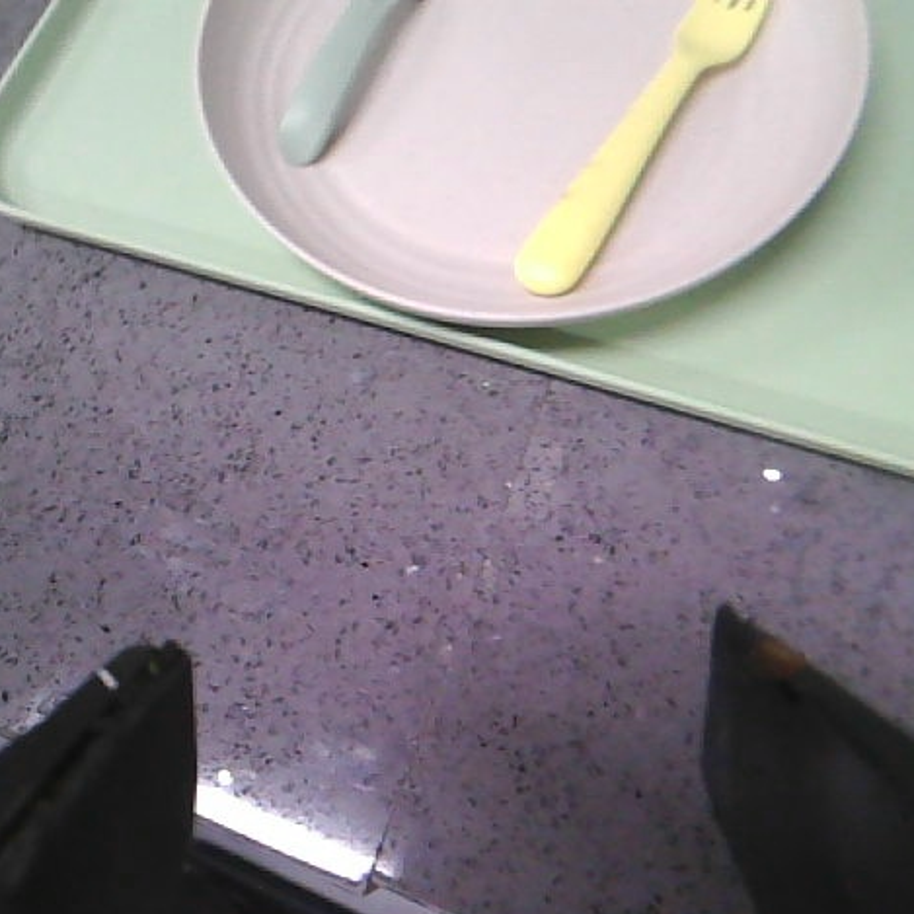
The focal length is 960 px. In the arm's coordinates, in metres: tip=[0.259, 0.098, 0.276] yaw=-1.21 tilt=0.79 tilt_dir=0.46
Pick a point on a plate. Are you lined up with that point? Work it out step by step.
Plate: at (494, 98)
Where the gripper would land if lowered vertically: (511, 802)
Error right in the image ≈ 0.008 m
Error up in the image ≈ 0.235 m
Image right, in the arm's axes = (cos(yaw), sin(yaw)) = (cos(-1.21), sin(-1.21)) = (0.353, -0.936)
Image up, in the arm's axes = (-sin(yaw), cos(yaw)) = (0.936, 0.353)
Move = error right × image right + error up × image up = 0.008 × (0.353, -0.936) + 0.235 × (0.936, 0.353) = (0.223, 0.075) m
Target = tip + move = (0.259, 0.098) + (0.223, 0.075) = (0.482, 0.173) m
Distance to move = √(0.223² + 0.075²) = 0.235 m
Lined up (within 0.02 m)? 0.235 ≥ 0.02, so no
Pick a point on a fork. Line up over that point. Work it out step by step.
Fork: at (714, 34)
Where the gripper would land if lowered vertically: (511, 802)
Error right in the image ≈ 0.087 m
Error up in the image ≈ 0.253 m
Image right, in the arm's axes = (cos(yaw), sin(yaw)) = (cos(-1.21), sin(-1.21)) = (0.353, -0.936)
Image up, in the arm's axes = (-sin(yaw), cos(yaw)) = (0.936, 0.353)
Move = error right × image right + error up × image up = 0.087 × (0.353, -0.936) + 0.253 × (0.936, 0.353) = (0.268, 0.008) m
Target = tip + move = (0.259, 0.098) + (0.268, 0.008) = (0.527, 0.106) m
Distance to move = √(0.268² + 0.008²) = 0.268 m
Lined up already (within 0.02 m)? 0.268 ≥ 0.02, so no
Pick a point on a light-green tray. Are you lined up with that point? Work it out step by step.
Light-green tray: at (883, 340)
Where the gripper would land if lowered vertically: (511, 802)
Error right in the image ≈ 0.122 m
Error up in the image ≈ 0.130 m
Image right, in the arm's axes = (cos(yaw), sin(yaw)) = (cos(-1.21), sin(-1.21)) = (0.353, -0.936)
Image up, in the arm's axes = (-sin(yaw), cos(yaw)) = (0.936, 0.353)
Move = error right × image right + error up × image up = 0.122 × (0.353, -0.936) + 0.130 × (0.936, 0.353) = (0.165, -0.068) m
Target = tip + move = (0.259, 0.098) + (0.165, -0.068) = (0.424, 0.030) m
Distance to move = √(0.165² + (-0.068)²) = 0.178 m
Lined up (within 0.02 m)? 0.178 ≥ 0.02, so no
